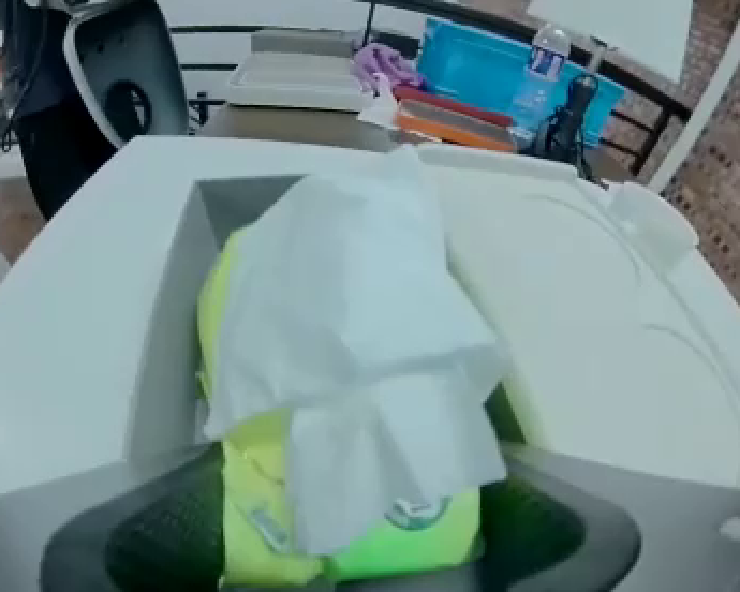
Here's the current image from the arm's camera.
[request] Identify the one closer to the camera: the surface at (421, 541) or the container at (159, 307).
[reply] Should be the surface at (421, 541).
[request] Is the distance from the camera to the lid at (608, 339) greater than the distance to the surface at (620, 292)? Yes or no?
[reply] no
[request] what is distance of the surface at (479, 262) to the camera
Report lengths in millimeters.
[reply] I'd say 141 millimeters.
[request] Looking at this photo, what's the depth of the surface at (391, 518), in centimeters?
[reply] Looks like 8.7 centimeters.
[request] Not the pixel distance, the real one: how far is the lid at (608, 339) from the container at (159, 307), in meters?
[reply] Approximately 0.187 meters.
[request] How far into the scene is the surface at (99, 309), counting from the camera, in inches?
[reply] Looks like 6.6 inches.
